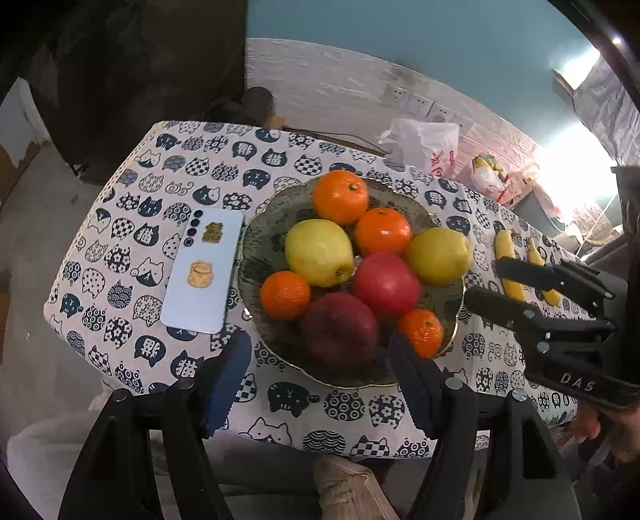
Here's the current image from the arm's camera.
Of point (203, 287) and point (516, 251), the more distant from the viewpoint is point (516, 251).
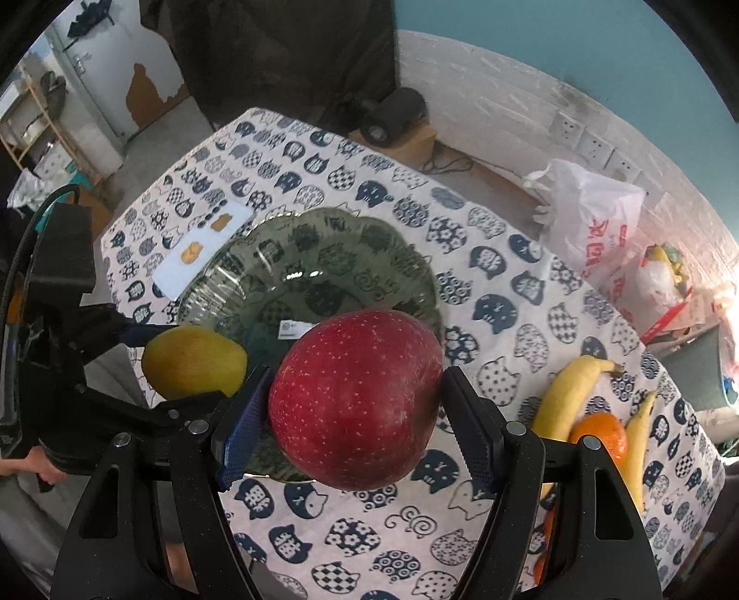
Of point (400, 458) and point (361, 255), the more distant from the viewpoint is point (361, 255).
